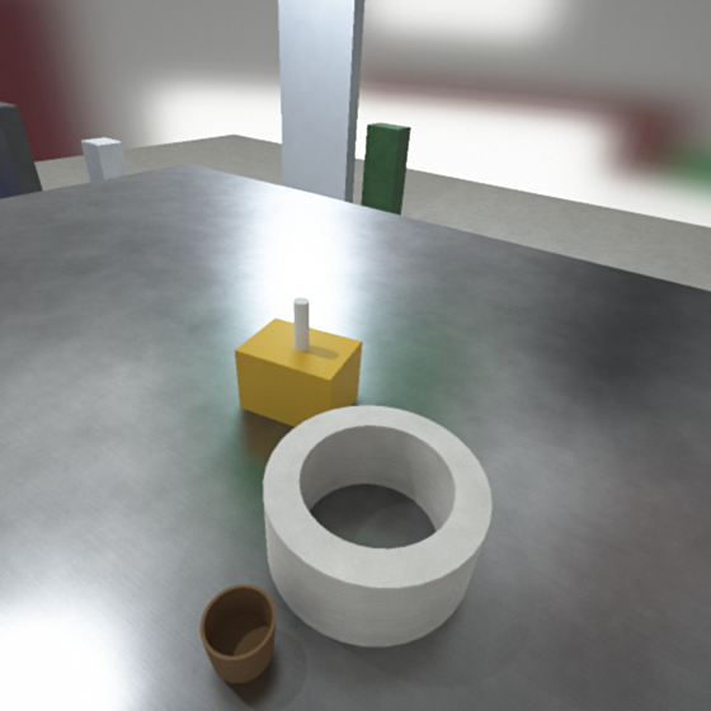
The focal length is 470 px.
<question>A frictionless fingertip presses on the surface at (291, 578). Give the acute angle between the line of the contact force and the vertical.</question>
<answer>90 deg</answer>
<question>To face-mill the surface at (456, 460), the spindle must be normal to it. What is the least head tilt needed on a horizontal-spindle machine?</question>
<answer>90 deg</answer>
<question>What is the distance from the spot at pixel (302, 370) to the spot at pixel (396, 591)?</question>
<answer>0.15 m</answer>
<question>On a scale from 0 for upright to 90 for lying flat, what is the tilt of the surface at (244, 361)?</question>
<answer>1 deg</answer>
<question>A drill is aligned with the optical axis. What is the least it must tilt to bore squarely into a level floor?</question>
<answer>56 deg</answer>
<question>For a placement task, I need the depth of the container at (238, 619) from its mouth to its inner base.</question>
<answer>0.02 m</answer>
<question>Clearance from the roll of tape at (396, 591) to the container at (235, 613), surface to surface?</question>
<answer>0.01 m</answer>
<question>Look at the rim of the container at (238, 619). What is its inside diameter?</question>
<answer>0.03 m</answer>
